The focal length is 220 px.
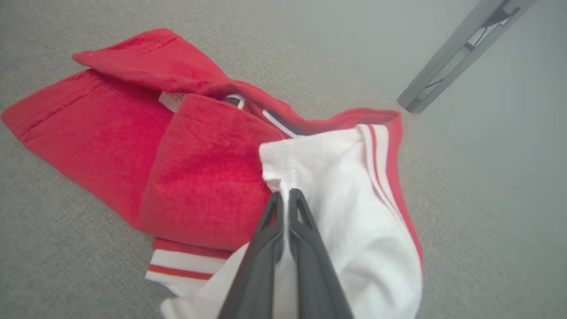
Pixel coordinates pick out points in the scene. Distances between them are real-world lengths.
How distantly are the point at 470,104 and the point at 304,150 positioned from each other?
58.3 centimetres

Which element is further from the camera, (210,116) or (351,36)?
(351,36)

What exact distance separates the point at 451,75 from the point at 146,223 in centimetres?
62.9

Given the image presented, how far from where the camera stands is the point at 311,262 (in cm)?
6.5

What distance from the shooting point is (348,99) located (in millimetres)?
264

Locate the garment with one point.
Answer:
[204,177]

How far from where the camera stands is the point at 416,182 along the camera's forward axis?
21.9 cm

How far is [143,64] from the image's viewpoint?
168 mm

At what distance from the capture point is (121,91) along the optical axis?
0.529 ft

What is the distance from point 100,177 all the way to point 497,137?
698 millimetres

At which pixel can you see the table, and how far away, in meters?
[66, 266], 0.117 meters

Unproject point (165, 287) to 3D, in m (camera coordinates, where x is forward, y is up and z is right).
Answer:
(0.113, -0.058, -0.062)

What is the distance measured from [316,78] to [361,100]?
0.064 m

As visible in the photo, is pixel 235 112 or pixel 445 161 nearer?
pixel 235 112

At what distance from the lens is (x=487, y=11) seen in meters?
0.382

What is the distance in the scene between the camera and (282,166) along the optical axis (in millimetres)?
101

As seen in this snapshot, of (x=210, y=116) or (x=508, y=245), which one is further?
(x=508, y=245)

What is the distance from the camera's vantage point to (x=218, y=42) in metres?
0.244

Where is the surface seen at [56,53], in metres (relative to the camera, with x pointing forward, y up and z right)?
(0.178, 0.108, -0.197)
